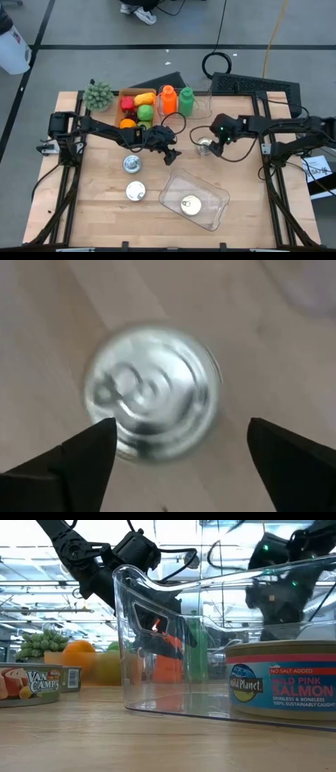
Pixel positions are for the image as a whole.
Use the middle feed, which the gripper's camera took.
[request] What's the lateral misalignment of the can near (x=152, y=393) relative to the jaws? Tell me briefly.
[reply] Something like 1.5 centimeters to the left.
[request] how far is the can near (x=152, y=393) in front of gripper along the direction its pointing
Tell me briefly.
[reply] Close to 6.5 centimeters.
